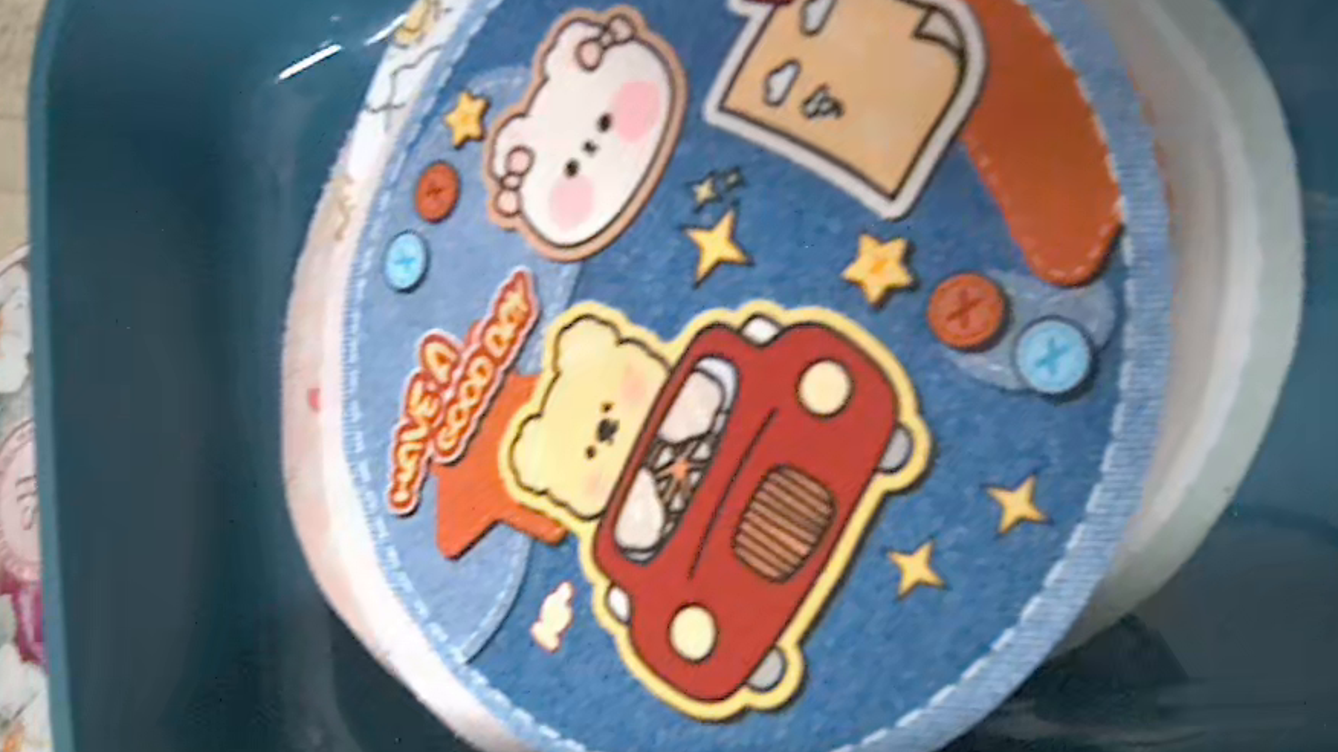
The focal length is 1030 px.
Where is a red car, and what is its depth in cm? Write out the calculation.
Location: (779, 440)
Endpoints: (647, 677), (850, 324)
Size in the image = sqrt((850 - 647)^2 + (677 - 324)^2) = 407 px
Real size ≈ 7.9 cm
Distance = focal length * real size / size in the image = 1030 * 7.9 / 407 = 20.0 cm
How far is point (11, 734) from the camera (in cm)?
36.4
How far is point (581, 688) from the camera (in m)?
0.226
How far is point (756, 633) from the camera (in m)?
0.207
